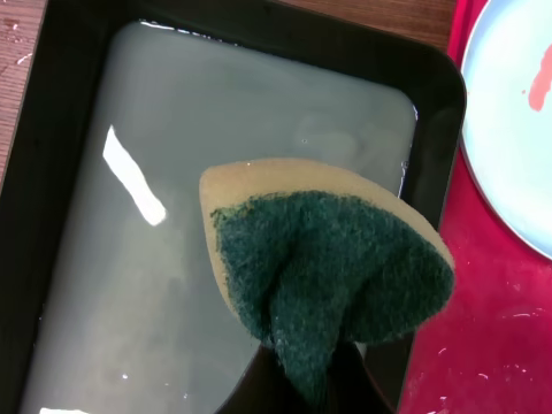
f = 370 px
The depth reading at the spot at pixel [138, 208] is 20 cm.
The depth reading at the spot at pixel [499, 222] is 20 cm.
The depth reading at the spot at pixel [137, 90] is 20 cm.
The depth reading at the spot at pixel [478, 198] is 20 cm.
